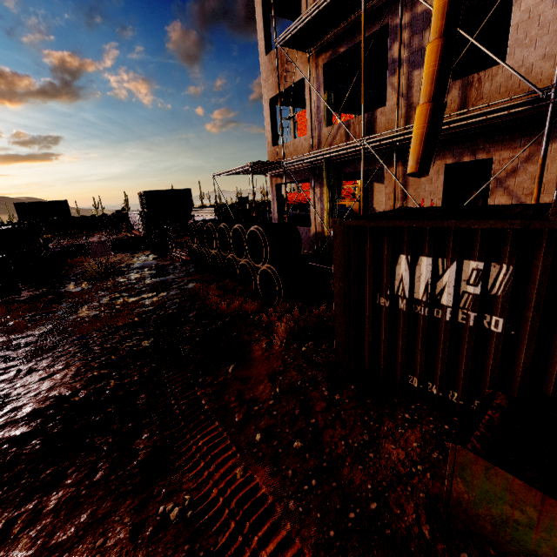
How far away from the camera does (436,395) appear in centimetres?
371

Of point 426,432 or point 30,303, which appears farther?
point 30,303

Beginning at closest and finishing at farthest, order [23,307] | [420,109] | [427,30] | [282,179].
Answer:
[420,109]
[427,30]
[23,307]
[282,179]

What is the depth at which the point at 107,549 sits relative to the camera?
2.50 m

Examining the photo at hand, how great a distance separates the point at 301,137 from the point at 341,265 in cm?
1022

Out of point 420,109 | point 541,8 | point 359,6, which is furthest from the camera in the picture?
point 359,6

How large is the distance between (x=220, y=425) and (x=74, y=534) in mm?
1777

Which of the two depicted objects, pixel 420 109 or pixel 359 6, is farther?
pixel 359 6

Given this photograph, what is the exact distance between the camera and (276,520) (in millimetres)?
2590

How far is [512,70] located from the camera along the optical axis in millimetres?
4934

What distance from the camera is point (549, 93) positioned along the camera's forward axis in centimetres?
461

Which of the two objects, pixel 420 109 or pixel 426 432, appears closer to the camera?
pixel 426 432

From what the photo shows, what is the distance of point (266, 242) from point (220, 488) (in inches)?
228

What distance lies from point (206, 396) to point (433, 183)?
825 cm

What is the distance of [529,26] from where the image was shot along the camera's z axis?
588 cm

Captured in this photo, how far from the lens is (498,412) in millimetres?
2820

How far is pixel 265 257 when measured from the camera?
787cm

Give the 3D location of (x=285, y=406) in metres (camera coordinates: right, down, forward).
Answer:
(0.11, 1.93, 4.21)

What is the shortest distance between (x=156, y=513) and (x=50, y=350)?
5.62 m

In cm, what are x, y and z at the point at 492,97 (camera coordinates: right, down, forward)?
(509, -432, 664)

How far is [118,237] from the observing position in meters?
32.0

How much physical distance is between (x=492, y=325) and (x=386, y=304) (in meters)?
1.19

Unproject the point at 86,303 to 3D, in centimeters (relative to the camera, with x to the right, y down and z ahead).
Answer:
(-689, 89, 999)
